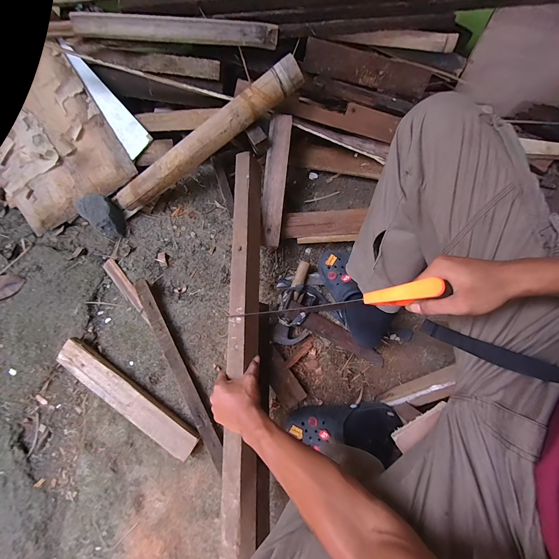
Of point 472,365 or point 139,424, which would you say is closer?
point 472,365

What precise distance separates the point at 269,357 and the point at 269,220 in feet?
1.086

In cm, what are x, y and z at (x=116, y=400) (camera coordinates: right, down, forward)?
(-37.7, 28.0, 65.8)

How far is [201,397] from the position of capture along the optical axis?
26.47 inches

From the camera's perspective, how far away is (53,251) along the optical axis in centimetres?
78.0

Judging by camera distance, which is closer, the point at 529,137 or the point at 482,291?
the point at 482,291

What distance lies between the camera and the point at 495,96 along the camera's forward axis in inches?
30.78

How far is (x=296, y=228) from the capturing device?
74.2 cm

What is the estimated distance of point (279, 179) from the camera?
2.251 ft

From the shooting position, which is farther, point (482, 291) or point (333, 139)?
point (333, 139)

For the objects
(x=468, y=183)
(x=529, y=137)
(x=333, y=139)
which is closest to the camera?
(x=468, y=183)

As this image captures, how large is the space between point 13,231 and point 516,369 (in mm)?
1140

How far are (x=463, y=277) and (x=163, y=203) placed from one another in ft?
2.435

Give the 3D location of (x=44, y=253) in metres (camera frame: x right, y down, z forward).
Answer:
(-0.644, -0.071, 0.779)

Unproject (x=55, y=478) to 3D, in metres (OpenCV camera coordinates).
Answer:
(-0.535, 0.476, 0.681)

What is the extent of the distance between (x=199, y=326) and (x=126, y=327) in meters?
0.187

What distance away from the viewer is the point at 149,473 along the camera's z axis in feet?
2.169

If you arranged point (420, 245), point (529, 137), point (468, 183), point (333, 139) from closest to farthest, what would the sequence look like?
point (468, 183)
point (420, 245)
point (333, 139)
point (529, 137)

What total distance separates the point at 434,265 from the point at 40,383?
36.13 inches

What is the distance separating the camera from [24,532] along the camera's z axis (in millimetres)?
643

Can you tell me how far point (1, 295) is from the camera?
74.7 centimetres

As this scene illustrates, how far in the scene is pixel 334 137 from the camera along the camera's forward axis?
0.741 m

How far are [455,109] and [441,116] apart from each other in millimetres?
20
